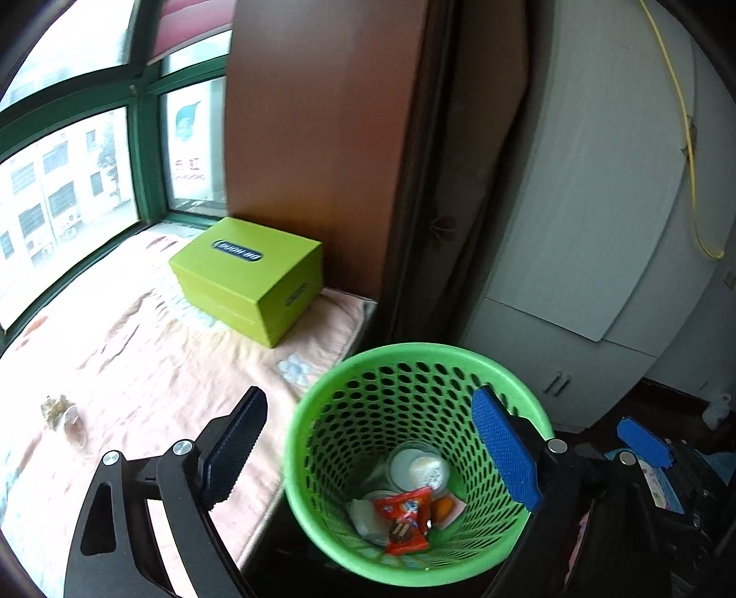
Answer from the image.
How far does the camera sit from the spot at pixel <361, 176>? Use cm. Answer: approx. 33.9 centimeters
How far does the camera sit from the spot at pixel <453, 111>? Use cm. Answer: approx. 48.2 centimeters
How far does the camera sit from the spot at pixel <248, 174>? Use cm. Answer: approx. 38.4 centimeters
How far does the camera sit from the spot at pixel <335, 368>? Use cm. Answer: approx. 31.9 centimeters
